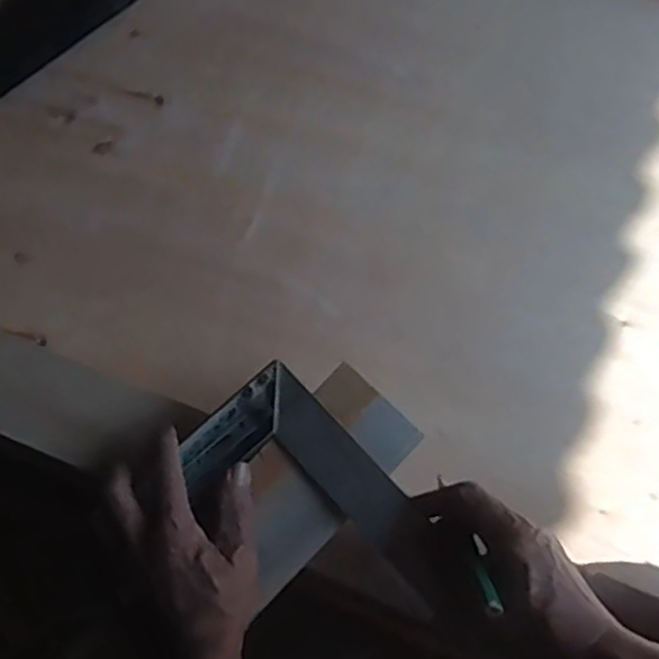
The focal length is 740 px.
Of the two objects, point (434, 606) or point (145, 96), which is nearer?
point (434, 606)

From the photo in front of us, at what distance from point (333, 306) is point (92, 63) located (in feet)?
1.109

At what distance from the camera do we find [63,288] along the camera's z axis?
2.027ft

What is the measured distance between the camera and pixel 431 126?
729mm

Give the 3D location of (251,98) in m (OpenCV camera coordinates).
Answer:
(-0.078, -0.219, 0.713)

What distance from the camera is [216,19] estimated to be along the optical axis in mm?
740

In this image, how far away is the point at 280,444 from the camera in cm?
52.0

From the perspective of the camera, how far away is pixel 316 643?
623 millimetres

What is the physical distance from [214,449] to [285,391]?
0.214 feet

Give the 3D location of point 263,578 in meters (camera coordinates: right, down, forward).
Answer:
(-0.045, 0.169, 0.486)

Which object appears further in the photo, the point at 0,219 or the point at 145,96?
the point at 145,96

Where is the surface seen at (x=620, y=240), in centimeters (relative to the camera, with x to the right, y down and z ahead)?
(25.1, -7.6, 70.3)

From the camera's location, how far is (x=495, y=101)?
74.0 centimetres

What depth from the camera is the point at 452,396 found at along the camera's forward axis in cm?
61.5

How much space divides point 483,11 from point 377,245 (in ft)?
0.914

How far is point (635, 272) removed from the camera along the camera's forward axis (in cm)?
68.9

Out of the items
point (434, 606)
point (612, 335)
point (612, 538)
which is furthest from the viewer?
point (612, 335)

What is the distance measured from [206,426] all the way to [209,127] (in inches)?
12.22

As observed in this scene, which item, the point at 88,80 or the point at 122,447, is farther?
the point at 88,80

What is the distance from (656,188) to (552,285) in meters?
0.141

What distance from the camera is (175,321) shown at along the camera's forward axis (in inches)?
24.54

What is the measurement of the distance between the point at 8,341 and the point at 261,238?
0.772 ft

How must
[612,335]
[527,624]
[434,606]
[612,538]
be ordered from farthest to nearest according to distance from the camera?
[612,335] → [612,538] → [434,606] → [527,624]
